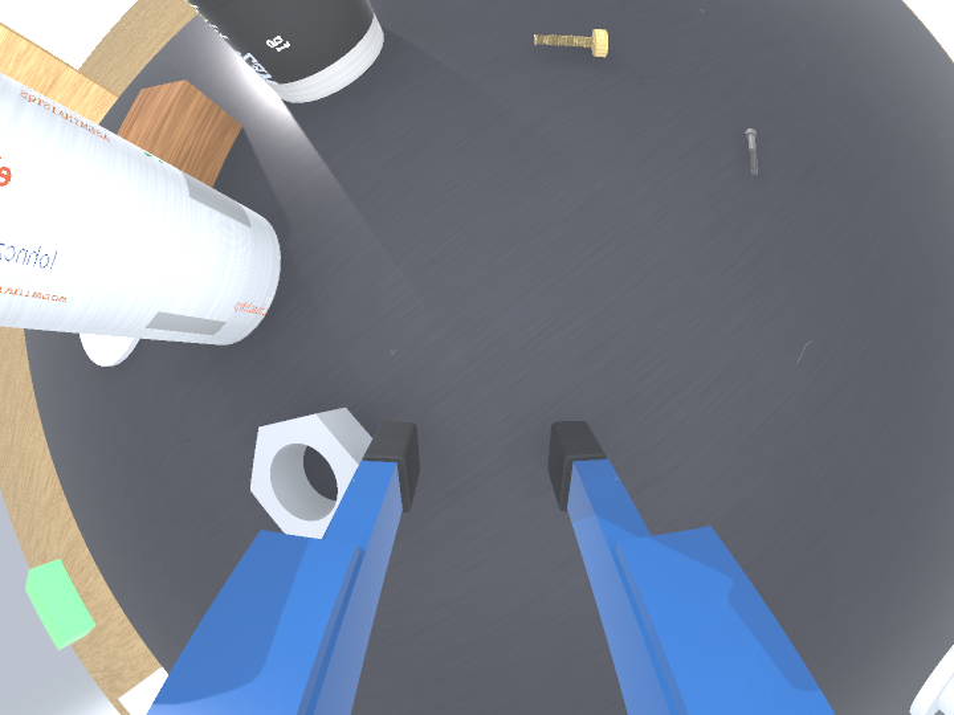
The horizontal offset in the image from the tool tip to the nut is 6.5 centimeters to the left.
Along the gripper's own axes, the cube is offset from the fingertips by 12.0 centimeters to the left, 11.4 centimeters up and 2.8 centimeters forward.
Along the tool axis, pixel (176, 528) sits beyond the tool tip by 0.8 centimeters.
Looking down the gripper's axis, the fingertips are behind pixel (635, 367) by 1.0 centimeters.
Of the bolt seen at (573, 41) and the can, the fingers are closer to the can.
